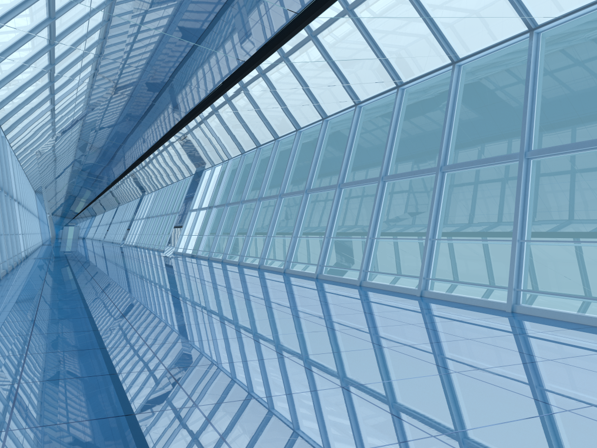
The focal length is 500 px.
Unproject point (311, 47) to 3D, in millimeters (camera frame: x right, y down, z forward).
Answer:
(193, -2537, 7010)

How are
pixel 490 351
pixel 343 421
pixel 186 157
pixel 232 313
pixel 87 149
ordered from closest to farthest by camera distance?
pixel 343 421 → pixel 490 351 → pixel 232 313 → pixel 87 149 → pixel 186 157

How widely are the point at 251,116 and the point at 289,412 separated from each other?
1000 centimetres

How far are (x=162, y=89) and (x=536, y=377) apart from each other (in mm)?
7884

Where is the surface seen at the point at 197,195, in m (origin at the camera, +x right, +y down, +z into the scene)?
(-4.81, -1.34, 24.42)

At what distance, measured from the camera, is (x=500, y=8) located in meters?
6.56

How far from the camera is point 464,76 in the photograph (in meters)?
50.0

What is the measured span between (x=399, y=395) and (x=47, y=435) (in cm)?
209

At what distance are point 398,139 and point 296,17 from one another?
4011 cm

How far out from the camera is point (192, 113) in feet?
38.0

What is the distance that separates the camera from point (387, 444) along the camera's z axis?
9.65ft

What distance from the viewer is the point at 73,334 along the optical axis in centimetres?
574

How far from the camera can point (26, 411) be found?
339 centimetres

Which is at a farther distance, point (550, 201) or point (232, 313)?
point (550, 201)

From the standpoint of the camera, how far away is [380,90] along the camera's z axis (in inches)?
470

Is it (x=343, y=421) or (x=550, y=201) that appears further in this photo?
(x=550, y=201)

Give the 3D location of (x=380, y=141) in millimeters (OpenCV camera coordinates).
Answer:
(7201, -6981, 43452)

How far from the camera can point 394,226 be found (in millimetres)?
42569

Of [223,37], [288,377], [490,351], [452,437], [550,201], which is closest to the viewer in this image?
[452,437]

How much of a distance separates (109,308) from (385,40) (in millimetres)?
5572

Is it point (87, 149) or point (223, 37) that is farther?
point (87, 149)

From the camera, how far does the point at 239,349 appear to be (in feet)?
16.7

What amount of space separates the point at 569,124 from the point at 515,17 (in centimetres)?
5305
